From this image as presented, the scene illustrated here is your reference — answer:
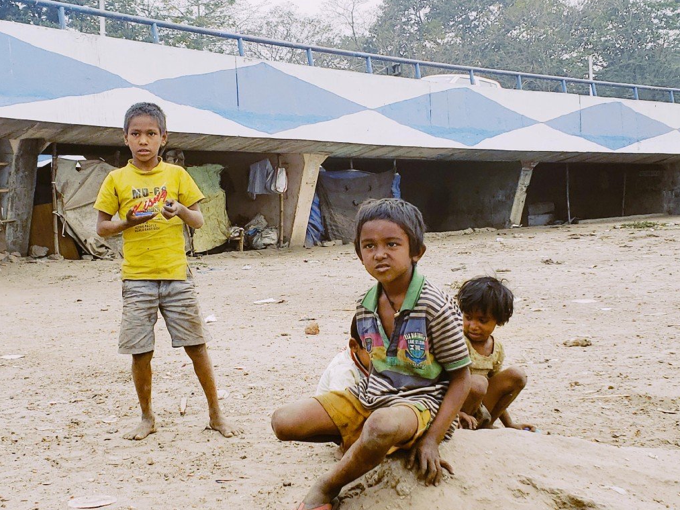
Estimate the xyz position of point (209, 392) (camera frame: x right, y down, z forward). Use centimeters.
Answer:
(-60, 63, 332)

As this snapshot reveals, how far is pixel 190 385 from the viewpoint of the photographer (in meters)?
4.14

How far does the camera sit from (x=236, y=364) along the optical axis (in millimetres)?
4685

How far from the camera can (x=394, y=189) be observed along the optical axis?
16101mm

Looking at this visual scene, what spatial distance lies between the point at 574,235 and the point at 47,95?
9.12 meters

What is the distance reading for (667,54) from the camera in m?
36.1

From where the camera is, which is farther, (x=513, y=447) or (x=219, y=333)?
(x=219, y=333)

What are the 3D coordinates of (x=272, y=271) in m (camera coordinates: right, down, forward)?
(-0.95, 0.23, 10.24)

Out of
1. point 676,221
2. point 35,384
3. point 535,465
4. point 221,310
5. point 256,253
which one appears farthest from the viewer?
point 676,221

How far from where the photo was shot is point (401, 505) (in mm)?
1988

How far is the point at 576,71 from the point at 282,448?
34859 millimetres

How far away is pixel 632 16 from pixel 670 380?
1417 inches

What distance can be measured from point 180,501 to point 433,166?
17245 millimetres

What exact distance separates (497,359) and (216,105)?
30.9ft

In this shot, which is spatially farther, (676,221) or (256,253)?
(676,221)

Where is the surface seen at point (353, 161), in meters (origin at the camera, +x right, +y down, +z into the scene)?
(0.30, -2.14, 16.75)

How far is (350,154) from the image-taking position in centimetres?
1412

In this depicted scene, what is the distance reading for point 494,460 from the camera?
2.12m

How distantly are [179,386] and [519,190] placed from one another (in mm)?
14025

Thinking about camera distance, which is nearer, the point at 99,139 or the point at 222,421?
the point at 222,421

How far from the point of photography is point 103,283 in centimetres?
918

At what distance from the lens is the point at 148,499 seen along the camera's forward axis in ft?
8.26

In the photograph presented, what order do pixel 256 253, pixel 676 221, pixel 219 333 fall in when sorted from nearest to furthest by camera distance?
pixel 219 333, pixel 256 253, pixel 676 221
